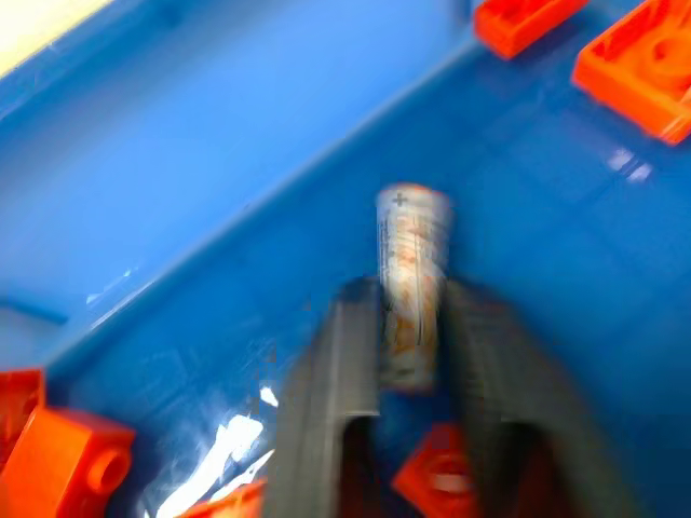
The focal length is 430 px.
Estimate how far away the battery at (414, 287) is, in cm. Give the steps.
Real span ~ 4.9 cm
Endpoints: (414, 183), (414, 391)
Span in the image = 391 - 183 = 208 px
Distance = focal length * real span / span in the image = 430 * 4.9 / 208 = 10.1 cm
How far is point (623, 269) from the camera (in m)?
0.10
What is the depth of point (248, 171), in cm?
11.4
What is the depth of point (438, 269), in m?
0.10
